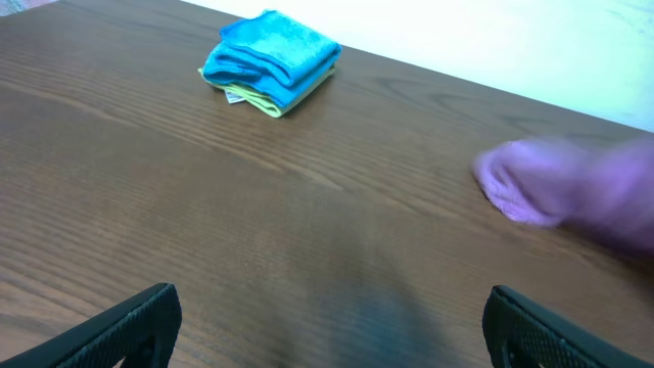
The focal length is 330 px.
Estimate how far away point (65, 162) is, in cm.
28.8
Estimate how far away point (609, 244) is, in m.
0.333
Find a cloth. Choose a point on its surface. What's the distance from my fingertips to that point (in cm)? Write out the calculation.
Where the fingertips would meet: pixel (326, 302), depth ≈ 9.5 cm
Cloth: pixel (273, 55), depth ≈ 35.2 cm
Ahead = object depth − fingertip depth = 35.2 − 9.5 = 25.7 cm
Right of the fingertips ≈ -5.9 cm
Down from the fingertips ≈ -17.1 cm
Total distance = √(ahead² + right² + down²) = √(25.7² + (-5.9)² + (-17.1)²) = 31.4 cm
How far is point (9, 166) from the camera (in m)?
0.274
